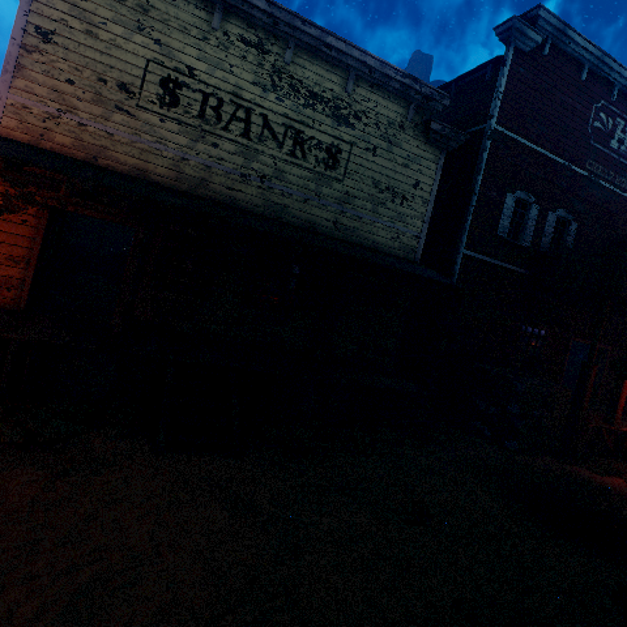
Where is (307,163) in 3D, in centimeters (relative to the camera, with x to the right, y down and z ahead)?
(-12, -376, 1033)

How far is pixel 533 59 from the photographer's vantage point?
12264 millimetres

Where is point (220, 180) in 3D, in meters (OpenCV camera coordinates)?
(-2.13, -3.08, 9.71)

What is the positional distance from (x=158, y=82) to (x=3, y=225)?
13.8ft

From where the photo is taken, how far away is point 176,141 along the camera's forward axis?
9270mm

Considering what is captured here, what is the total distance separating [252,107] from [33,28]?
428 cm

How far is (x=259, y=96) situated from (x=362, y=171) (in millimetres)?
3148

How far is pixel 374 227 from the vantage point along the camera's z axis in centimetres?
1123

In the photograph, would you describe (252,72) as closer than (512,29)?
Yes

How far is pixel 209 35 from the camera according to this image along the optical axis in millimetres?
9109

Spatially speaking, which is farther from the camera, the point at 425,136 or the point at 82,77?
the point at 425,136

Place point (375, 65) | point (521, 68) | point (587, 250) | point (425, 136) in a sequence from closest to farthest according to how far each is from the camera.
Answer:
point (375, 65) < point (425, 136) < point (521, 68) < point (587, 250)

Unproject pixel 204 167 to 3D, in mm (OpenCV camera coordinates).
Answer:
(-2446, -3319, 9534)

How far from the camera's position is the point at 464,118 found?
13.4 metres

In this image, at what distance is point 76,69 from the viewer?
8458 mm

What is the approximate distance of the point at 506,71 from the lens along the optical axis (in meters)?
12.0

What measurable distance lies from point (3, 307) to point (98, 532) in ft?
20.1

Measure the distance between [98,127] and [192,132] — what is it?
1826 millimetres

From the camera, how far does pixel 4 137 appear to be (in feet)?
26.7

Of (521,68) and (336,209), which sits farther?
(521,68)

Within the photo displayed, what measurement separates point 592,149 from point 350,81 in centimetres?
963

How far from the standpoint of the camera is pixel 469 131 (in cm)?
1296

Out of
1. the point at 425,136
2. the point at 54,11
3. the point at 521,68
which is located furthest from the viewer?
the point at 521,68
